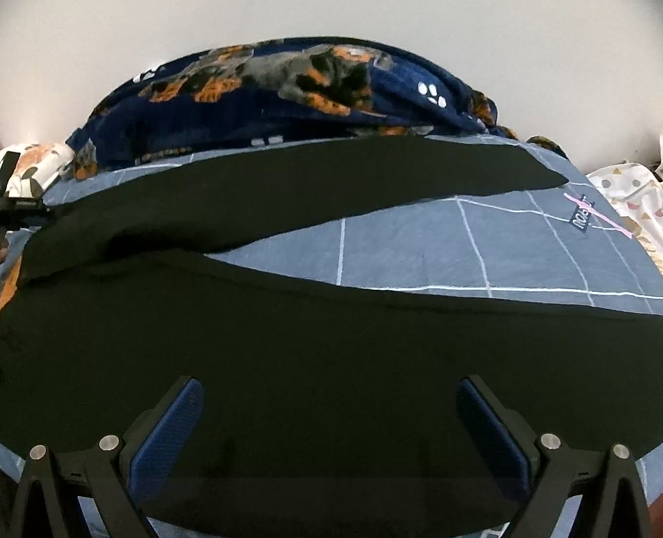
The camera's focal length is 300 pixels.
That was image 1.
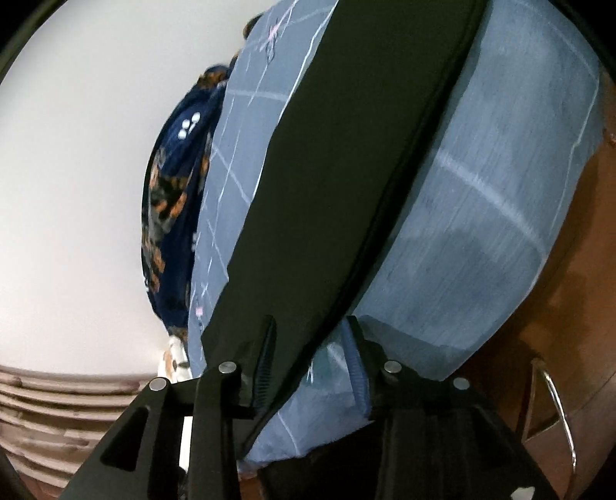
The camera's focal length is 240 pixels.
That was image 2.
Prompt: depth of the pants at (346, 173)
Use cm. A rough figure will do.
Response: 12

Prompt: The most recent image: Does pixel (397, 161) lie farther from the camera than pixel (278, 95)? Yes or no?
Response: no

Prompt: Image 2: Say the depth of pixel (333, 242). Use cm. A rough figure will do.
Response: 13

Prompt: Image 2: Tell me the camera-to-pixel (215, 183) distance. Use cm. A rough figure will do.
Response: 40

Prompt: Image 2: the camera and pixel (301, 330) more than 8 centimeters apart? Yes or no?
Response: yes

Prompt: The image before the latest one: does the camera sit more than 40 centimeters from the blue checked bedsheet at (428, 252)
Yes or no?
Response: no

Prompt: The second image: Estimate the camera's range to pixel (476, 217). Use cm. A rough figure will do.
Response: 8

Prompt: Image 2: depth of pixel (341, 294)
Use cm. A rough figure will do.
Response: 13

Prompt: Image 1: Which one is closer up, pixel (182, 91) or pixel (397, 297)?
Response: pixel (397, 297)

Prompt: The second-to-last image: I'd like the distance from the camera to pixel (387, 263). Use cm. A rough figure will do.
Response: 24

